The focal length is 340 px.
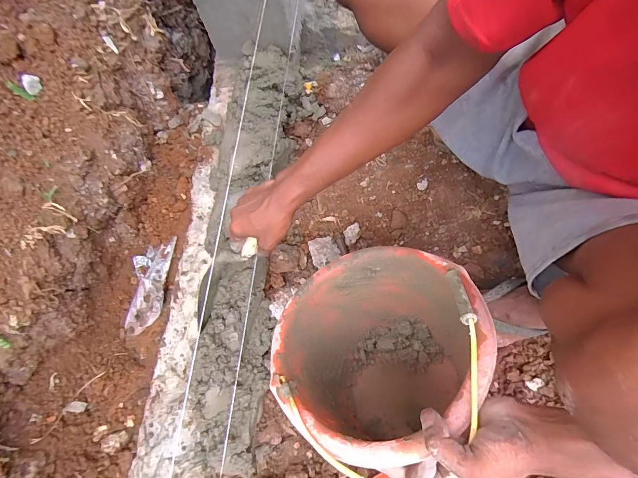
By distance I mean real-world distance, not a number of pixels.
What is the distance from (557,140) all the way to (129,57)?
72.1cm

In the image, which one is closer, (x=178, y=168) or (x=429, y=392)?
(x=429, y=392)

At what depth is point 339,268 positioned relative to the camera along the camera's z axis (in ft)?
1.76

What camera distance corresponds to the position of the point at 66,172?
58.6 cm

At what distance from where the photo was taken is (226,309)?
0.59m

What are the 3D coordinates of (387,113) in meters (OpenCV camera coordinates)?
(0.073, -0.134, 0.362)

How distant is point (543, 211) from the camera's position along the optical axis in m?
0.36

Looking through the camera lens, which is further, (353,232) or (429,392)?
(353,232)

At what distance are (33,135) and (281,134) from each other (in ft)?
1.38

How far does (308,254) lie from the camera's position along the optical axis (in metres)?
0.67

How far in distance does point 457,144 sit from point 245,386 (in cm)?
53.5

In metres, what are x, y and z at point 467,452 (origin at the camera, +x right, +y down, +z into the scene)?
(0.125, 0.181, 0.287)

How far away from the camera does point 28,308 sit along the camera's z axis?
20.94 inches

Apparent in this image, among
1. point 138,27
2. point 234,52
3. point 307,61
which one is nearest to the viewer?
point 138,27

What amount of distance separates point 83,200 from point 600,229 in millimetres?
712

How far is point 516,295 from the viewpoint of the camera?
536 millimetres

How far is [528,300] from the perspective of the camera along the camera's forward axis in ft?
1.73

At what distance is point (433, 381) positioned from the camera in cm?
53.4

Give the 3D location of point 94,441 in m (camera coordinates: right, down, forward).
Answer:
(-0.391, 0.353, 0.591)

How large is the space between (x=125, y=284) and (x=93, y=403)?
0.21 meters

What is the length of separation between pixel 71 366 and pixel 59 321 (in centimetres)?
8.9

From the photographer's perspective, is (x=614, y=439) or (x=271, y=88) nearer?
(x=614, y=439)

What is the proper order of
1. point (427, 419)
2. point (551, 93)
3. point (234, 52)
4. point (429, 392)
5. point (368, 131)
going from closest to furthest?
point (551, 93), point (427, 419), point (368, 131), point (429, 392), point (234, 52)
